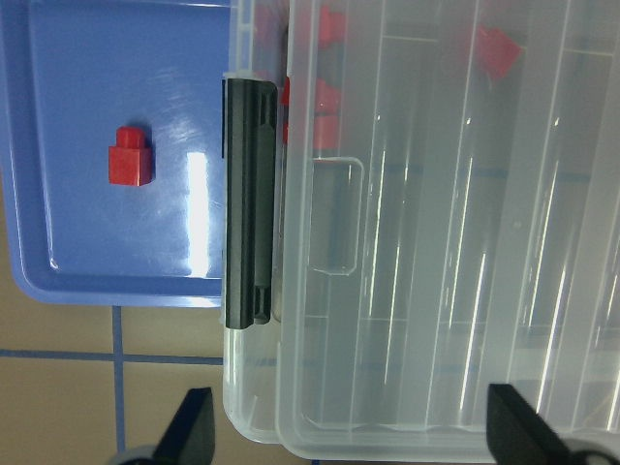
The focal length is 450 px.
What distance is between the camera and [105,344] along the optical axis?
51.3cm

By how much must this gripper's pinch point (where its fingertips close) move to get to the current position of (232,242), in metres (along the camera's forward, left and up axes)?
(0.153, 0.069, 0.052)

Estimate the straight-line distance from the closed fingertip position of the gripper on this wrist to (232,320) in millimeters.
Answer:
179

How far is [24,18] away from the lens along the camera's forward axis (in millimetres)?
427

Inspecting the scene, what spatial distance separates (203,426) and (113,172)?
0.362 m

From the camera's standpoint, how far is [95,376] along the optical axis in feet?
1.714

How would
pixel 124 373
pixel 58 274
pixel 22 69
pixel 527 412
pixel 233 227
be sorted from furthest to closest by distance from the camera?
pixel 124 373
pixel 58 274
pixel 22 69
pixel 233 227
pixel 527 412

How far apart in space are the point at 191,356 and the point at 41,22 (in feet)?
1.242

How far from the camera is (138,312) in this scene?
50.5 cm

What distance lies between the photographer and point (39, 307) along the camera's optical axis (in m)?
0.499

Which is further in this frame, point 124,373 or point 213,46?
point 124,373

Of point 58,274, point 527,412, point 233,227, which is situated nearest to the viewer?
point 527,412

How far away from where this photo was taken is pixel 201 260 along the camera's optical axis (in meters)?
0.493

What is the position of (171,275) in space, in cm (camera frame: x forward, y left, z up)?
(49.6, 15.5, -4.6)

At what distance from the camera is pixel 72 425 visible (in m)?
0.536

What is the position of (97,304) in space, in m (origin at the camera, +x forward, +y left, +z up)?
(0.474, 0.227, -0.074)

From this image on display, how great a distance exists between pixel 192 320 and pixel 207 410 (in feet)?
1.273

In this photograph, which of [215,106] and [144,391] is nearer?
[215,106]

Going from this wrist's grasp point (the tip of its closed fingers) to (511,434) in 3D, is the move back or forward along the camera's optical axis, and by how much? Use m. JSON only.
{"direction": "back", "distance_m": 0.034}

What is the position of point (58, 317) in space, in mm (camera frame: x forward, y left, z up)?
(503, 285, -93)

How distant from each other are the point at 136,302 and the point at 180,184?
0.439ft

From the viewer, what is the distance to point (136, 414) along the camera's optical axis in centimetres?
53.6

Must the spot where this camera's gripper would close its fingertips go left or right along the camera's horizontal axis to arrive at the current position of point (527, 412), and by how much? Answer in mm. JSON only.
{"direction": "right", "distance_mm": 47}

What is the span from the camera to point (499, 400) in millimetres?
134

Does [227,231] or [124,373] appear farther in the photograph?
[124,373]

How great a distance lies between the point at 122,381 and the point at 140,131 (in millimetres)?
290
